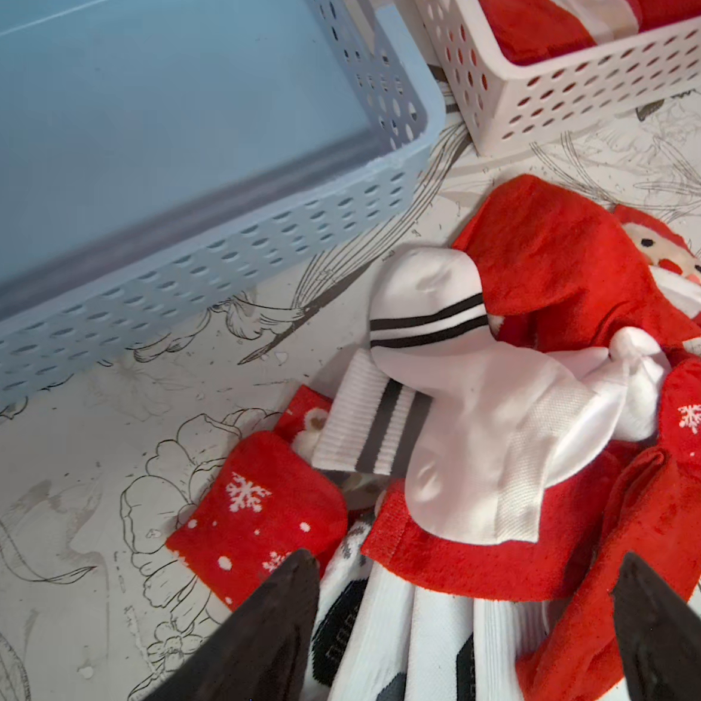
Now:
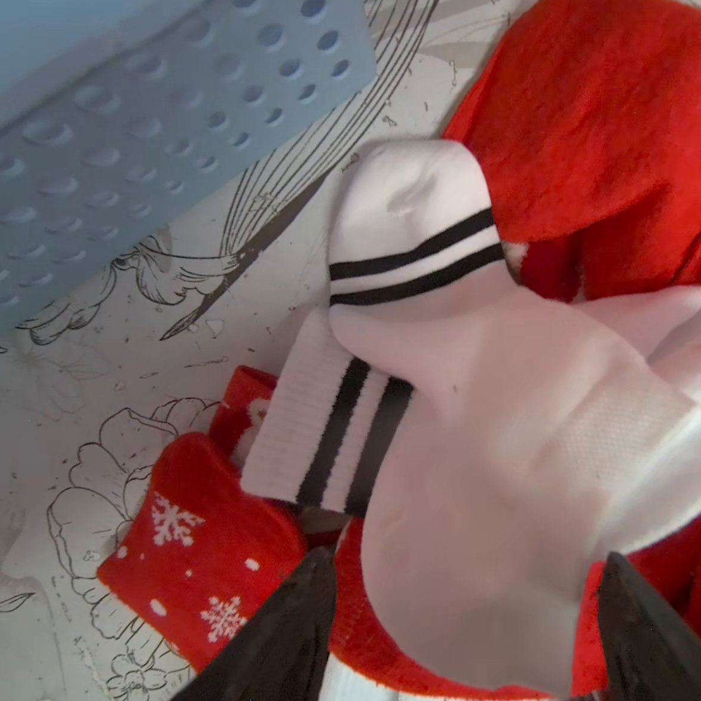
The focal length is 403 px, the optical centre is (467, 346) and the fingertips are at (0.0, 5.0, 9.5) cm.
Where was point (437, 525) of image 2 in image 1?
[463, 463]
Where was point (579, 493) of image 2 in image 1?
[542, 438]
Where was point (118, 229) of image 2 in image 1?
[232, 284]
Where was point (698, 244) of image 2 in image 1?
[603, 324]
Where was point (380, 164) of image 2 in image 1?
[415, 260]
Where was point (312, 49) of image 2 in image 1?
[387, 194]
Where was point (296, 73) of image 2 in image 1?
[373, 204]
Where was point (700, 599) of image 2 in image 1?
[606, 525]
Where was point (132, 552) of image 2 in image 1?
[202, 522]
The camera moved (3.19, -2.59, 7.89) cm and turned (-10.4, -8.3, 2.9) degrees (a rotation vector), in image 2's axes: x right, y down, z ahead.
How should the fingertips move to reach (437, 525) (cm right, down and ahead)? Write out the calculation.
In image 1: (463, 463)
Lens distortion: small
Corrected for the turn = (463, 463) rotated by (10.4, 8.3, -2.9) degrees = (525, 386)
Parallax in y = 386 - 525 = -139 px
Pixels from centre = 386 - 346 = 40 px
Depth = (focal length * move down - pixels from centre * move ahead) / parallax = (403 * (-2.59) - 40 * 7.89) / (-139) = (-1043.77 - 315.6) / (-139) = -1359.37 / (-139) = 9.8 cm
Right of the camera: about -0.7 cm
Down from the camera: about 4.1 cm
From the fingertips = (right, down, depth) - fingertips = (-0.7, 4.1, 9.8) - (0.0, 5.0, 9.5) = (-0.7, -0.9, 0.3) cm
Is that point where the fingertips would close? maybe
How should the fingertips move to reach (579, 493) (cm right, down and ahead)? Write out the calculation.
In image 1: (542, 438)
Lens distortion: small
Corrected for the turn = (542, 438) rotated by (10.4, 8.3, -2.9) degrees = (605, 360)
Parallax in y = 360 - 493 = -133 px
Pixels from centre = 360 - 346 = 14 px
Depth = (focal length * move down - pixels from centre * move ahead) / parallax = (403 * (-2.59) - 14 * 7.89) / (-133) = (-1043.77 - 110.46) / (-133) = -1154.23 / (-133) = 8.7 cm
Right of the camera: about 2.4 cm
Down from the camera: about 3.0 cm
From the fingertips = (right, down, depth) - fingertips = (2.4, 3.0, 8.7) - (0.0, 5.0, 9.5) = (2.4, -2.0, -0.8) cm
Is that point where the fingertips would close? no
